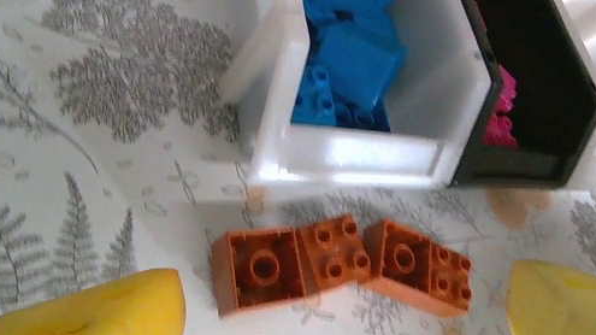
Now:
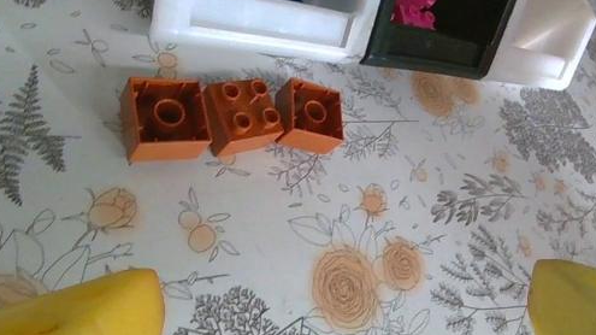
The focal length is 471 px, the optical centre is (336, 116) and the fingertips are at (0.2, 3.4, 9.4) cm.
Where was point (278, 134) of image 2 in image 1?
[366, 279]
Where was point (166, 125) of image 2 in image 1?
[261, 283]
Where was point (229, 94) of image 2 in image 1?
[321, 239]
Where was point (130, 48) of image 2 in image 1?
[219, 180]
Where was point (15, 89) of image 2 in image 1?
[111, 239]
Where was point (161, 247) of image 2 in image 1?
out of view
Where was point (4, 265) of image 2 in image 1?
out of view
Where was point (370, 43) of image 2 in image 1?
[457, 169]
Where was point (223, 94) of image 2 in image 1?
[315, 239]
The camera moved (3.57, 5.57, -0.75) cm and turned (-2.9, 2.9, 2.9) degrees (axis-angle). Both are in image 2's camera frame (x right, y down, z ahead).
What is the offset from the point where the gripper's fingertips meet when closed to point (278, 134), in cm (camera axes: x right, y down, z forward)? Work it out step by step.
In image 1: (366, 279)
Lens distortion: small
Corrected for the turn = (366, 279) rotated by (2.9, -2.9, -2.9) degrees = (349, 251)
Shift in y = 251 - 134 = 117 px
Pixels from centre = 251 - 116 = 135 px
Depth = (focal length * move down - pixels from centre * move ahead) / shift = (471 * 5.57 - 135 * (-0.75)) / 117 = (2623.47 - (-101.25)) / 117 = 2724.72 / 117 = 23.3 cm
Right of the camera = (x - centre x) * depth / focal length = (278 - 336) * 23.3 / 471 = -2.9 cm
Down from the camera = (y - centre y) * depth / focal length = (134 - 116) * 23.3 / 471 = 0.9 cm
Offset = (right, down, depth) - fingertips = (-2.9, 0.9, 23.3) - (0.2, 3.4, 9.4) = (-3.1, -2.5, 13.9) cm
Would closing now pinch that exact spot? no
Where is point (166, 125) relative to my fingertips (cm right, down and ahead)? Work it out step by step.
In image 1: (261, 283)
Lens distortion: small
Corrected for the turn = (261, 283) rotated by (2.9, -2.9, -2.9) degrees = (246, 262)
Shift in y = 262 - 125 = 137 px
Pixels from centre = 262 - 116 = 146 px
Depth = (focal length * move down - pixels from centre * move ahead) / shift = (471 * 5.57 - 146 * (-0.75)) / 137 = (2623.47 - (-109.5)) / 137 = 2732.97 / 137 = 19.9 cm
Right of the camera = (x - centre x) * depth / focal length = (166 - 336) * 19.9 / 471 = -7.2 cm
Down from the camera = (y - centre y) * depth / focal length = (125 - 116) * 19.9 / 471 = 0.4 cm
Offset = (right, down, depth) - fingertips = (-7.2, 0.4, 19.9) - (0.2, 3.4, 9.4) = (-7.4, -3.0, 10.5) cm
Would closing now pinch that exact spot? no
